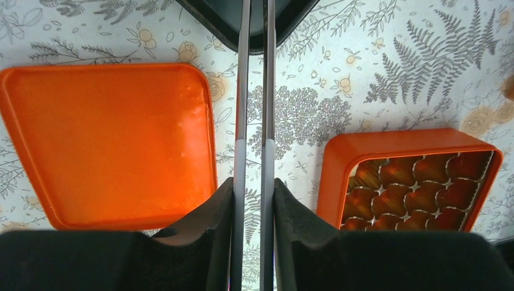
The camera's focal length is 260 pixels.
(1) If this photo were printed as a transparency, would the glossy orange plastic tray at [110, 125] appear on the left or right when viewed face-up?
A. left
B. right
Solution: A.
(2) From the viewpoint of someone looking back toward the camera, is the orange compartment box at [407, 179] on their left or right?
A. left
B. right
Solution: A.
